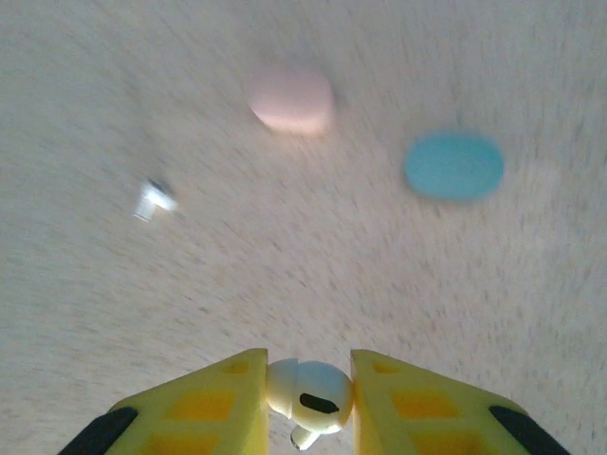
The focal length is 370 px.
**Length of the straight line joining the teal pebble-shaped case seen at (454, 166) and the small white plastic earbud seen at (308, 391) (cm)?**
18.8 centimeters

**How broad is the small white plastic earbud (cm)?**
1.8 centimeters

**Before I do anything, I need to know how wide the teal pebble-shaped case is. Give it in cm.**
5.9 centimeters

